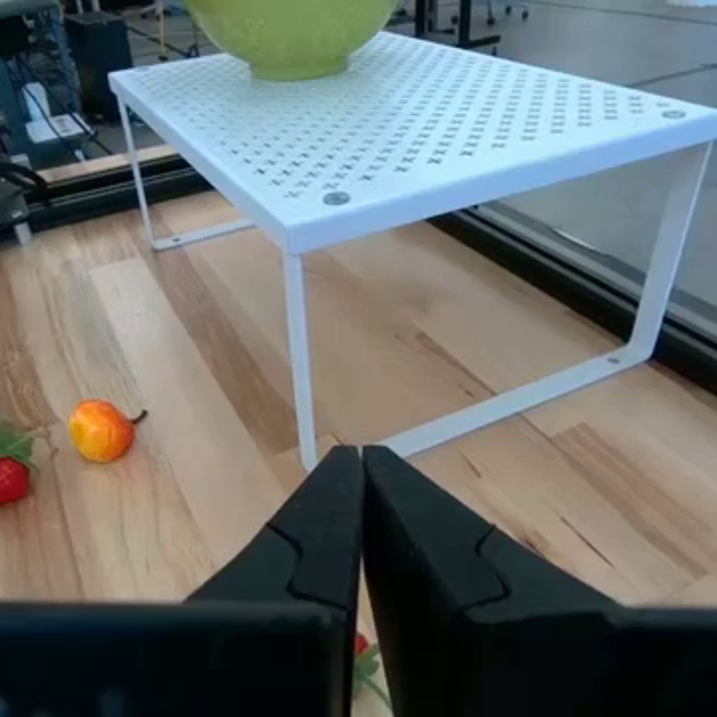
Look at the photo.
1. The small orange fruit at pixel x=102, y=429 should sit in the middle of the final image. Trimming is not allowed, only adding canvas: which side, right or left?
left
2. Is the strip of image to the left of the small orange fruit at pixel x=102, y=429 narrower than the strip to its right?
yes
